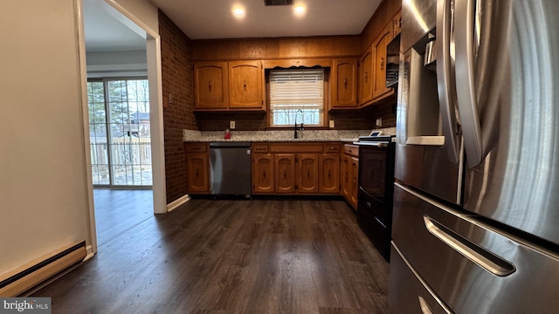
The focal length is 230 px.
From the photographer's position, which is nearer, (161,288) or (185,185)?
(161,288)

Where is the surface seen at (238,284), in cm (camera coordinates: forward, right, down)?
(144, -25, 79)

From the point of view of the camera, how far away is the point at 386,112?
3.10 meters

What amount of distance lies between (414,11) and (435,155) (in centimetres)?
54

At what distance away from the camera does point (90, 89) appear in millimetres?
4172

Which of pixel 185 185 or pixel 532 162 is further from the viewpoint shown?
pixel 185 185

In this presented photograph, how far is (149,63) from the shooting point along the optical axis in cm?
267

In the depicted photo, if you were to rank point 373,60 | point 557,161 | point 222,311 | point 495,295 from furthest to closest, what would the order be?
point 373,60, point 222,311, point 495,295, point 557,161

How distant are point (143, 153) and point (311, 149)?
10.2 ft

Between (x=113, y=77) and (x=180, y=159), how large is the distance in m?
2.28

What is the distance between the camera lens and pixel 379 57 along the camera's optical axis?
2.68 meters

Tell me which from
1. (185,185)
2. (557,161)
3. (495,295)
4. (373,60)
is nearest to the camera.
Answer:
(557,161)

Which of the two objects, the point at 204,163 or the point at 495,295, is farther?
the point at 204,163

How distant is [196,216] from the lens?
106 inches

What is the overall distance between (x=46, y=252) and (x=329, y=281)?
1.80 m

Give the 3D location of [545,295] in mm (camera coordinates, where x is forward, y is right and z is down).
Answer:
(405, 462, 241)

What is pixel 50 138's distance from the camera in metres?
1.50

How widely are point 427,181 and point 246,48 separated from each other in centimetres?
342

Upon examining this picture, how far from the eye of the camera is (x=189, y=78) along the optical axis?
11.6ft

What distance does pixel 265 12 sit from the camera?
9.22ft

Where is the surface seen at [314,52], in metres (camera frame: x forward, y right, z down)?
(3.51, 0.53, -1.57)

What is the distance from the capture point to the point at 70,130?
1.64 meters

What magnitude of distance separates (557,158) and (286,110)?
363 centimetres
